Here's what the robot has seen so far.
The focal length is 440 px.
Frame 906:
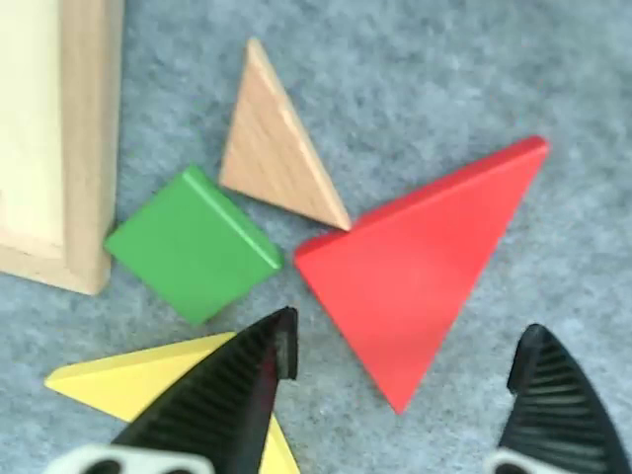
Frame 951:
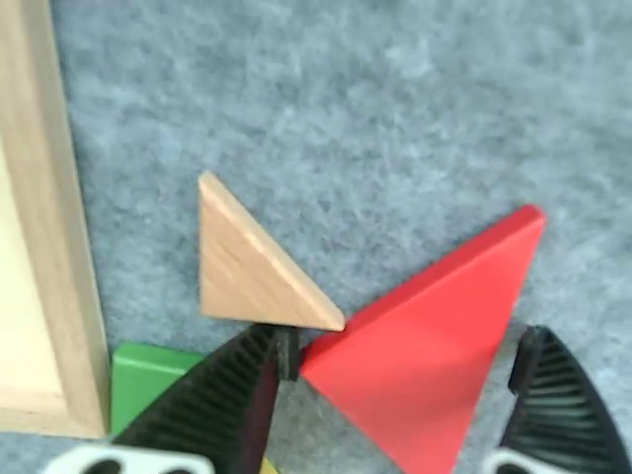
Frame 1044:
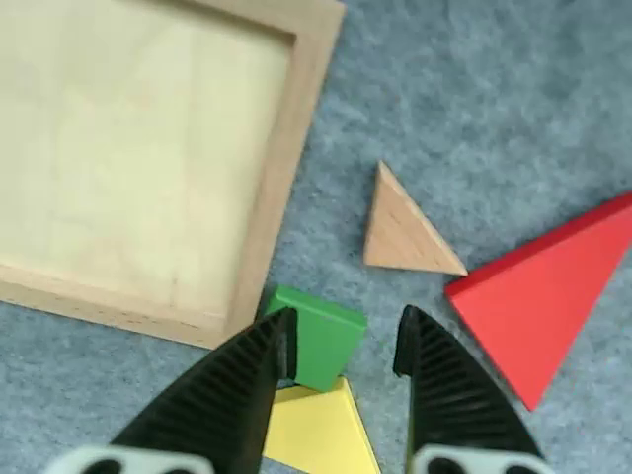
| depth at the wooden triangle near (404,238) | 13.9 cm |
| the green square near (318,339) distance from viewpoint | 15.9 cm |
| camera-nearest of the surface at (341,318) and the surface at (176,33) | the surface at (176,33) |
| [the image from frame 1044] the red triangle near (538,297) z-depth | 14.7 cm |
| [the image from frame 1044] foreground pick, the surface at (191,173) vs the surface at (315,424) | the surface at (191,173) |
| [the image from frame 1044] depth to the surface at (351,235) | 14.9 cm |
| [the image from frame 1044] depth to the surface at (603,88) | 12.5 cm |
